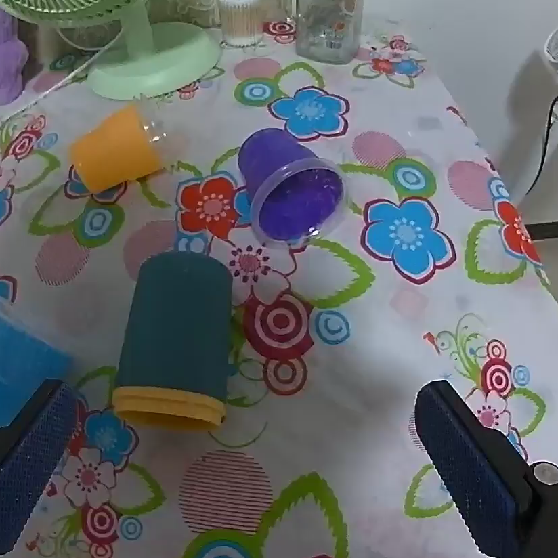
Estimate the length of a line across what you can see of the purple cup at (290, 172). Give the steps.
Real size ~ 9.2 cm
Endpoints: (280, 128), (306, 239)
Size in the image = sqrt((306 - 280)**2 + (239 - 128)**2) = 114 px
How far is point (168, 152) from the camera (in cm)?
39.7
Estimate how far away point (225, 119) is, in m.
0.418
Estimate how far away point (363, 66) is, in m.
0.461
